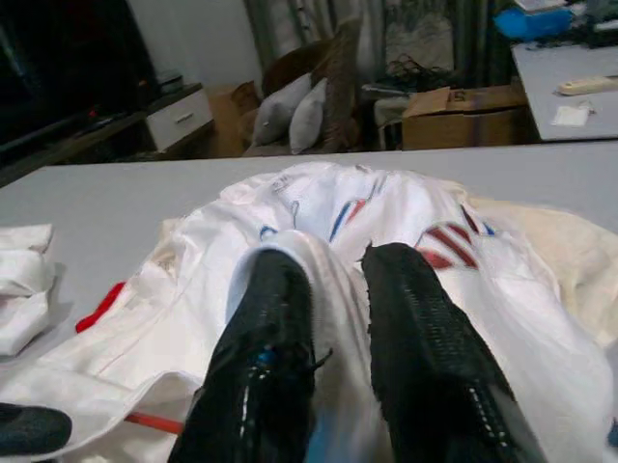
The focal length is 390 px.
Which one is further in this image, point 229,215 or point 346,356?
point 229,215

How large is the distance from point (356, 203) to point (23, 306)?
45.7cm

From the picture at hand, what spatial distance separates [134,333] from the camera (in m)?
0.287

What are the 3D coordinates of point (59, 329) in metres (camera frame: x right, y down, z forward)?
(-0.292, 0.119, 0.455)

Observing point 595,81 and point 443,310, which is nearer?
point 443,310

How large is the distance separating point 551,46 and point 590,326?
1.196m

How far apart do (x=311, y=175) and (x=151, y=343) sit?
7.09 inches

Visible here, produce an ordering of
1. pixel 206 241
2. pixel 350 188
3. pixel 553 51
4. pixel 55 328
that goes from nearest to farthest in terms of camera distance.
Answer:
pixel 350 188
pixel 206 241
pixel 55 328
pixel 553 51

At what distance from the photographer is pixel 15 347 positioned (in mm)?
437

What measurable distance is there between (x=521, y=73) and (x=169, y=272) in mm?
1022

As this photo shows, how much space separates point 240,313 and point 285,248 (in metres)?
0.020

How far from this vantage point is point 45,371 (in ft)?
0.801

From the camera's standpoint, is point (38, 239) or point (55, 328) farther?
point (38, 239)

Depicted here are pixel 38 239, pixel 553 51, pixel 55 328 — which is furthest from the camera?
pixel 553 51

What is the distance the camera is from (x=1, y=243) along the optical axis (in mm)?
659

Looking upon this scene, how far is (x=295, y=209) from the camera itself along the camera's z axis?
1.021 feet

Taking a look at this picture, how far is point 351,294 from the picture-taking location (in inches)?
3.72

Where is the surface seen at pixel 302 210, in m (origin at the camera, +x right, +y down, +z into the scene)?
(-0.005, -0.013, 0.303)

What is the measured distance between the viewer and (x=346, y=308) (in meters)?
0.091

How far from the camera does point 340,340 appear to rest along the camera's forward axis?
0.087 meters

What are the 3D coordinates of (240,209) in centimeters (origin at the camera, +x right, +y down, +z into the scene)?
(-6.3, -1.7, 36.3)

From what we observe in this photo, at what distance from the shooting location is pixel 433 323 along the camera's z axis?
0.215ft

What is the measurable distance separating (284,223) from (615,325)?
9.40 inches
